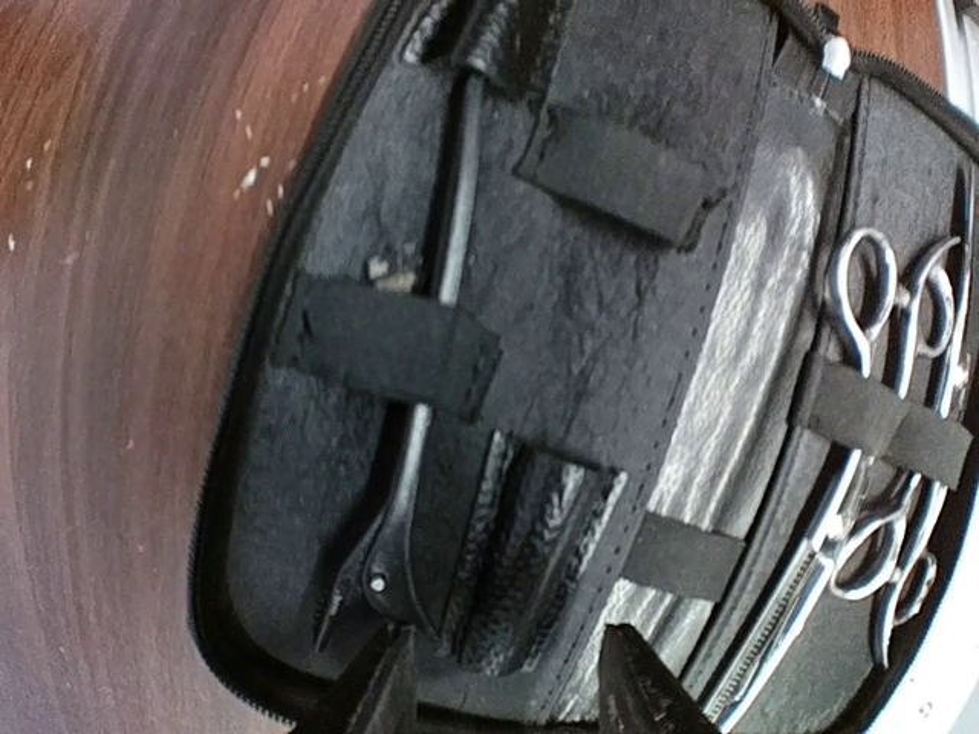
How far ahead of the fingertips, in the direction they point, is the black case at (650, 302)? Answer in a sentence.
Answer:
Moving straight along its axis, the tool tip reaches the level of the black case at (650, 302) after 1.5 in.
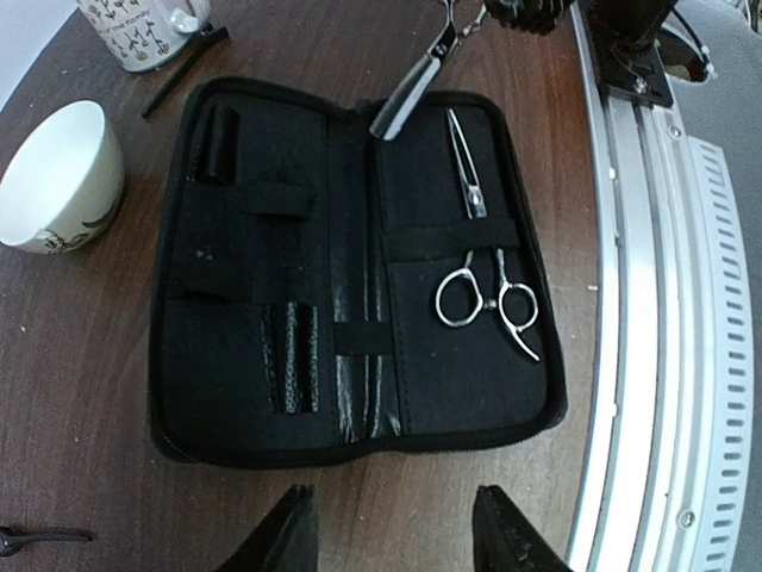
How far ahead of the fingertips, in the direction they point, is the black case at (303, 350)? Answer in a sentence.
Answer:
Moving straight along its axis, the tool tip reaches the level of the black case at (303, 350) after 4.0 in.
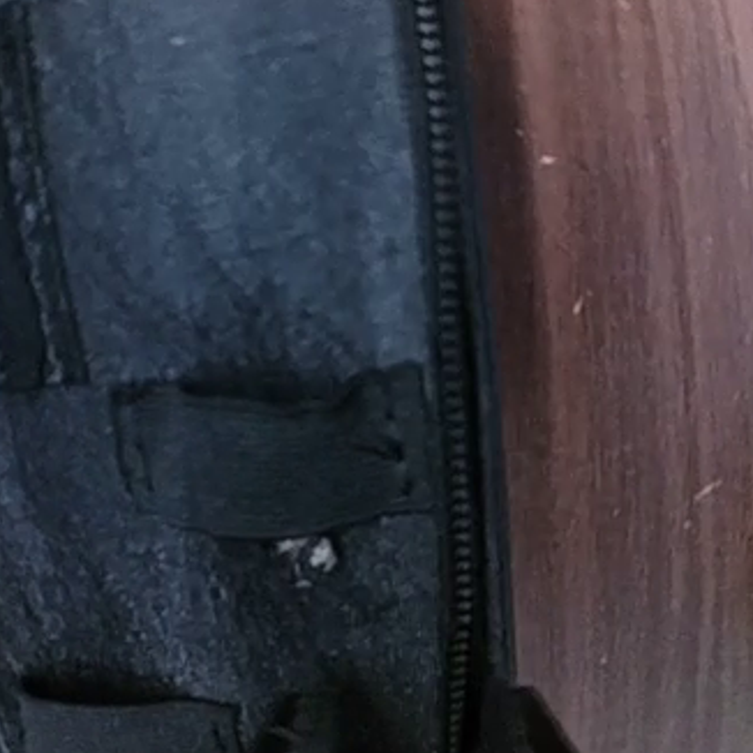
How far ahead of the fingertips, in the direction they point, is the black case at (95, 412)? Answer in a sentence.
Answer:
Moving straight along its axis, the tool tip reaches the level of the black case at (95, 412) after 0.8 in.
